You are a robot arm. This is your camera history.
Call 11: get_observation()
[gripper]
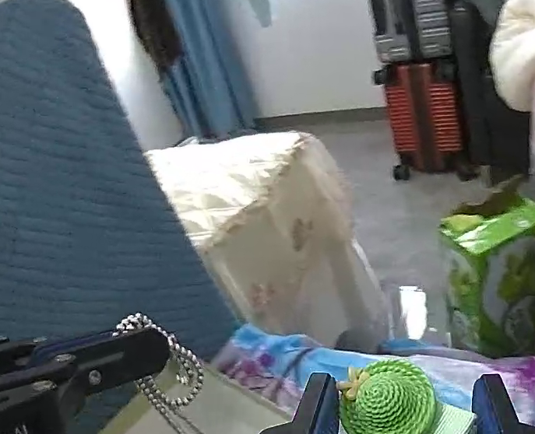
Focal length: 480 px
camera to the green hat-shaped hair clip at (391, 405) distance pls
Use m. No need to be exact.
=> 0.1m
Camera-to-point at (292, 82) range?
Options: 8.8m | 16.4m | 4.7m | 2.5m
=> 2.5m
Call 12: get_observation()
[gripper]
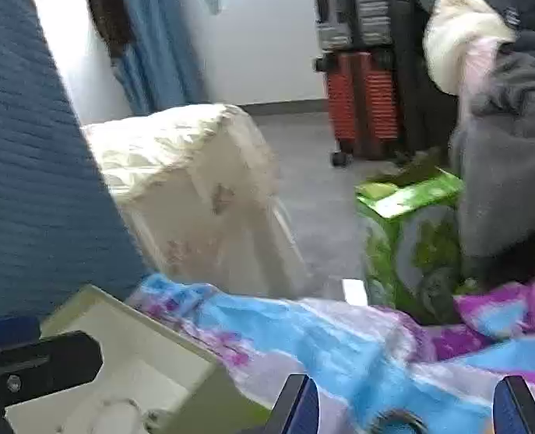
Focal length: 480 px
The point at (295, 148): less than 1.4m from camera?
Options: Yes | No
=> No
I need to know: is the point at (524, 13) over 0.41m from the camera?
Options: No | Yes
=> Yes
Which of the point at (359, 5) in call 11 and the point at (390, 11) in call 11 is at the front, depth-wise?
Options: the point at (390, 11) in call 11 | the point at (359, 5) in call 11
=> the point at (390, 11) in call 11
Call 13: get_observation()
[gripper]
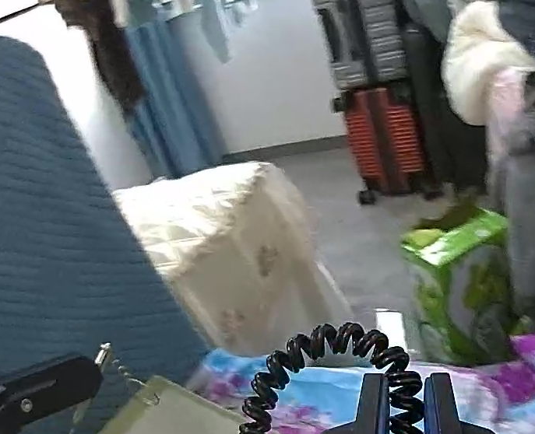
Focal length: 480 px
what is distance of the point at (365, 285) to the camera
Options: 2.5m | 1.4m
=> 1.4m
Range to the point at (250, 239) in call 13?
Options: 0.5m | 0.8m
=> 0.8m
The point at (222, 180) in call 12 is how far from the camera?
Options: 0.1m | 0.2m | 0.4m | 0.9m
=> 0.9m
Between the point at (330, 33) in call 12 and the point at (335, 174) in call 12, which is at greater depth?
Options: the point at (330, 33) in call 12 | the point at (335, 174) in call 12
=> the point at (335, 174) in call 12
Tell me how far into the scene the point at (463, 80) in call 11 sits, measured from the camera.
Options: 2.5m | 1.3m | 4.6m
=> 1.3m
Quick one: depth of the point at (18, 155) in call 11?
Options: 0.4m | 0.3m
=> 0.4m
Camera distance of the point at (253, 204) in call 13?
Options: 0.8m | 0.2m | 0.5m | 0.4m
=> 0.8m
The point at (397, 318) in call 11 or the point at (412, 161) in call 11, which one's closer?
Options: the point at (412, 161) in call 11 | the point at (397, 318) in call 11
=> the point at (397, 318) in call 11
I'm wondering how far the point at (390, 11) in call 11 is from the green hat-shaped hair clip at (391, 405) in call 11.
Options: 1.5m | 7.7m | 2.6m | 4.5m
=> 1.5m
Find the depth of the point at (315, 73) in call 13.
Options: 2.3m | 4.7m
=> 2.3m
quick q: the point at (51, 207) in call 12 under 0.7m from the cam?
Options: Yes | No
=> Yes
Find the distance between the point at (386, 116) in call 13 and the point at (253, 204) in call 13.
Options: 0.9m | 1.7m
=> 0.9m
